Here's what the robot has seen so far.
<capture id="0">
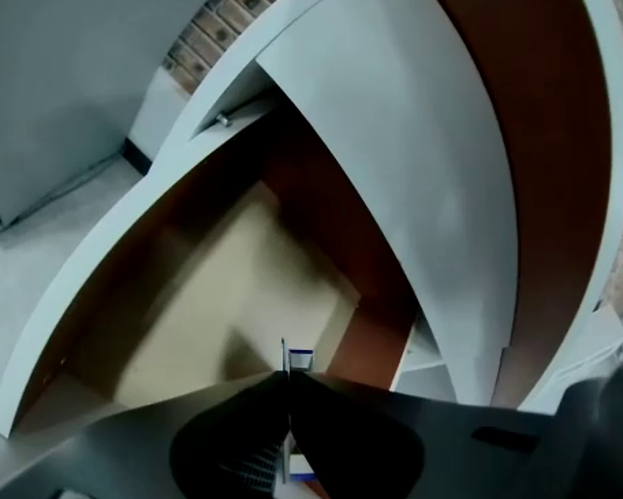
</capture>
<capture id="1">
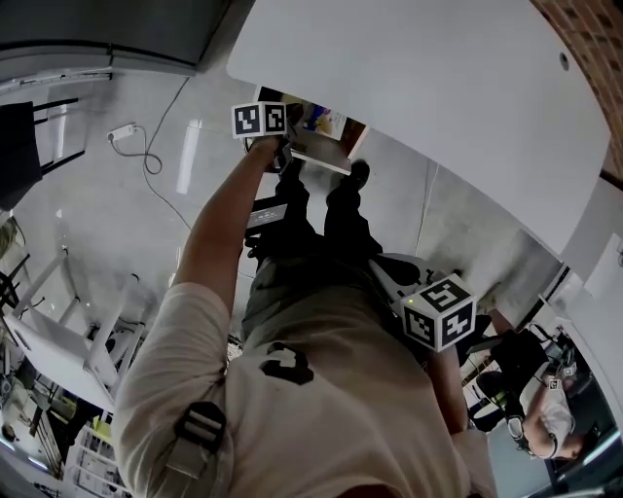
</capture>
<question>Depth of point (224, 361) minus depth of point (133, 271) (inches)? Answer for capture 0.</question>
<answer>1.5</answer>
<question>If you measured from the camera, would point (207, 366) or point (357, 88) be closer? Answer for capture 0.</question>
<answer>point (357, 88)</answer>
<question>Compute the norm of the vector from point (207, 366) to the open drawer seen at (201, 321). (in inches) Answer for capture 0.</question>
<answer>1.7</answer>
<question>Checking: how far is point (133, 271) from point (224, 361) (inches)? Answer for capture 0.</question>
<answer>4.9</answer>
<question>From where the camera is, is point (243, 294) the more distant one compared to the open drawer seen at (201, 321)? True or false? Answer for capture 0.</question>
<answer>True</answer>
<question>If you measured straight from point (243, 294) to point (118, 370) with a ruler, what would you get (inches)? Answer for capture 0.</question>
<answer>5.5</answer>
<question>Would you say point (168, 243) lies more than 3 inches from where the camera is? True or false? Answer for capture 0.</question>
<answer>True</answer>
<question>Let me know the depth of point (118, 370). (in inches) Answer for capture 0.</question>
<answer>4.4</answer>
